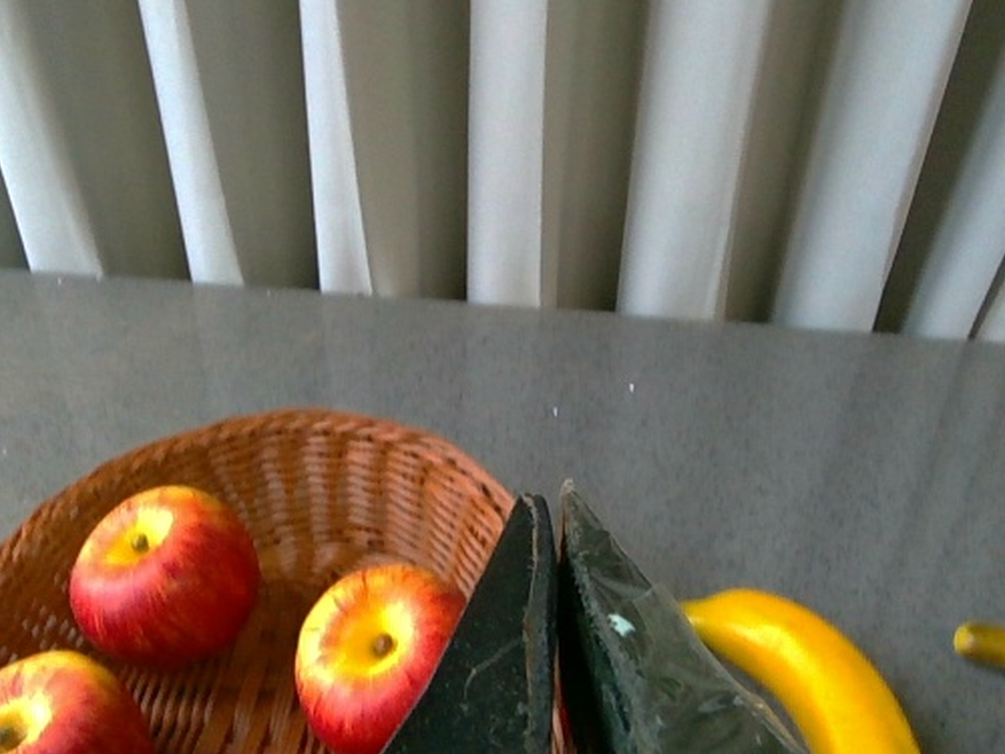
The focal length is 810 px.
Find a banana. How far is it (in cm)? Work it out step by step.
Position in the image: (829, 688)
Opposite edges: (796, 724), (867, 659)
Size in the image = sqrt((867 - 796)^2 + (724 - 659)^2) = 96 px
Physical size ≈ 4.0 cm
Distance from the camera = focal length * physical size / size in the image = 810 * 4.0 / 96 = 33.8 cm
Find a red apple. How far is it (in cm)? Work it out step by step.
Position in the image: (378, 630)
Opposite edges: (322, 740), (409, 565)
Size in the image = sqrt((409 - 322)^2 + (740 - 565)^2) = 195 px
Physical size ≈ 6.6 cm
Distance from the camera = focal length * physical size / size in the image = 810 * 6.6 / 195 = 27.4 cm
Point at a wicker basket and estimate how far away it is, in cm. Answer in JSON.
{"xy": [334, 489], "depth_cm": 41.4}
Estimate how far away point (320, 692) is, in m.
0.278
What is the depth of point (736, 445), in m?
0.522
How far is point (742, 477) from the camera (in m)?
0.494
